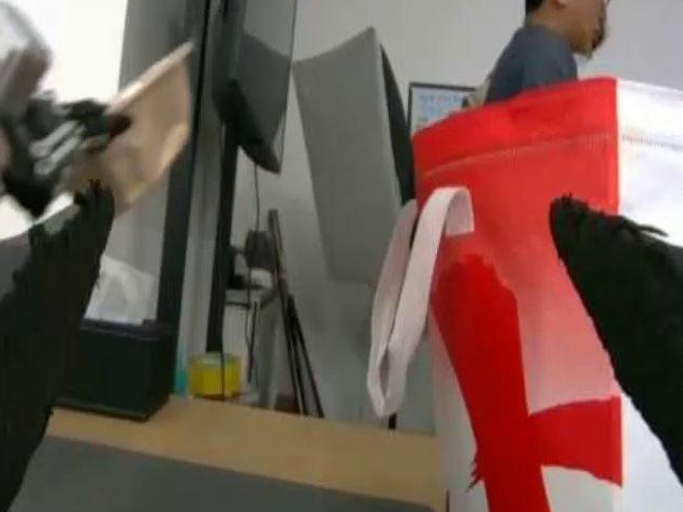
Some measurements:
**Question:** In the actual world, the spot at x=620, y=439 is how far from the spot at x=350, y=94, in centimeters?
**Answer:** 164.0

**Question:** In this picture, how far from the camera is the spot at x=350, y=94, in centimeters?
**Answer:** 181.2

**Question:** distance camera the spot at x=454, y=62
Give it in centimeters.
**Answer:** 301.8

